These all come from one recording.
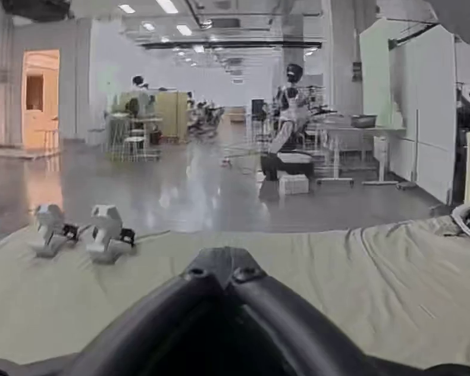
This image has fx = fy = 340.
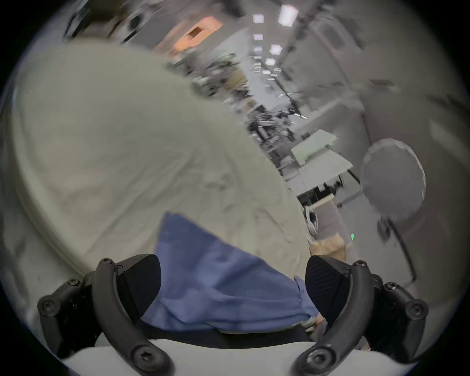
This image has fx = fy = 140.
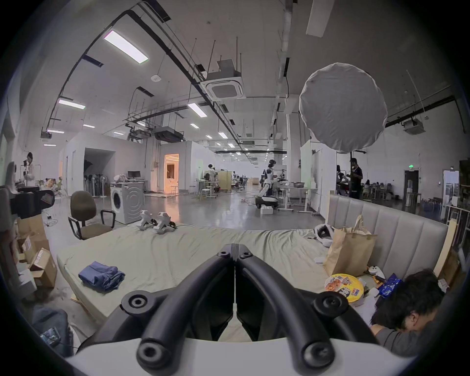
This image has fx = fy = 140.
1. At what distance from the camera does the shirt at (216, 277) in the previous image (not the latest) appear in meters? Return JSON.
{"estimate_m": 0.17}
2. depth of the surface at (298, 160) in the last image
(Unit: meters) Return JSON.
{"estimate_m": 5.61}
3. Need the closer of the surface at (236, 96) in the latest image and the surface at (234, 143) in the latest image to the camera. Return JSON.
{"estimate": "surface at (236, 96) in the latest image"}
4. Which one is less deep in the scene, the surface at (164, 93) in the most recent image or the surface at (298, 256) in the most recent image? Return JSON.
{"estimate": "surface at (298, 256) in the most recent image"}
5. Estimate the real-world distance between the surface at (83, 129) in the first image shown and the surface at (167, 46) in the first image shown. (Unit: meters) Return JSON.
{"estimate_m": 2.50}
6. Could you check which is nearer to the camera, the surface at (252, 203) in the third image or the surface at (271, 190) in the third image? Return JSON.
{"estimate": "surface at (271, 190) in the third image"}
